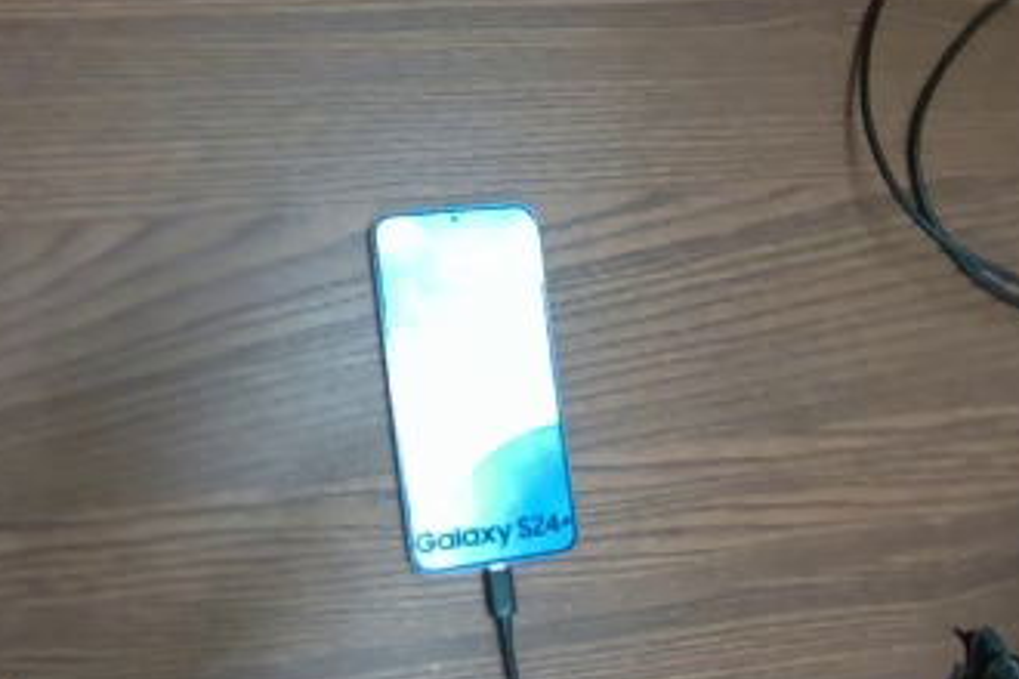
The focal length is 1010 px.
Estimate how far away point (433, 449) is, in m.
0.437
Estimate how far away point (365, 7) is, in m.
0.459
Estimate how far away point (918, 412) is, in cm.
50.1
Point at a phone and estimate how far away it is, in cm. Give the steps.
Position in the image: (461, 288)
Edge pixels: (451, 207), (495, 562)
Size in the image = √((495 - 451)² + (562 - 207)²) = 358 px
Actual size ≈ 15.7 cm
Distance from the camera = focal length · actual size / size in the image = 1010 · 15.7 / 358 = 44.3 cm
